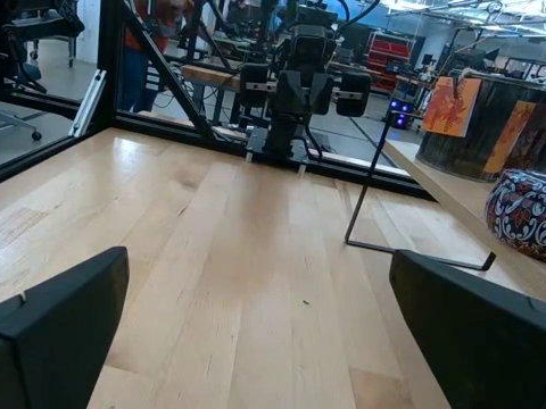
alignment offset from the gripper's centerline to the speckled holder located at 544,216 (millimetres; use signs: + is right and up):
[+181, -29]
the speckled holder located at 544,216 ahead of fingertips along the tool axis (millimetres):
111
